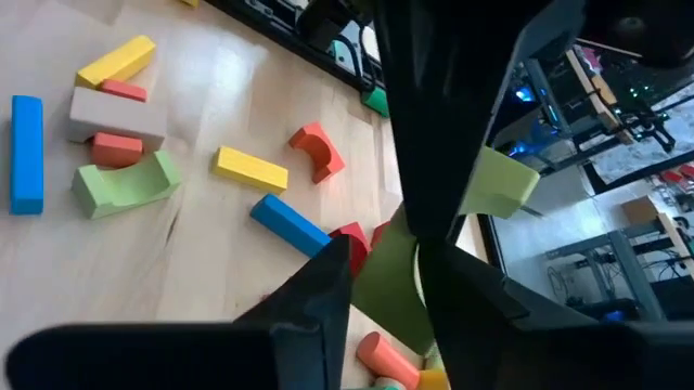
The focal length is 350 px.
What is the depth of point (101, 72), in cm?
27.4
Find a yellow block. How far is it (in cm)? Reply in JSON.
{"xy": [240, 167], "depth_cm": 32.9}
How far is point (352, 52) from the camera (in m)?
0.517
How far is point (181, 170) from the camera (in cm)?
30.7
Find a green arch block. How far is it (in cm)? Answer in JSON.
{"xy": [112, 191], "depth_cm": 25.0}
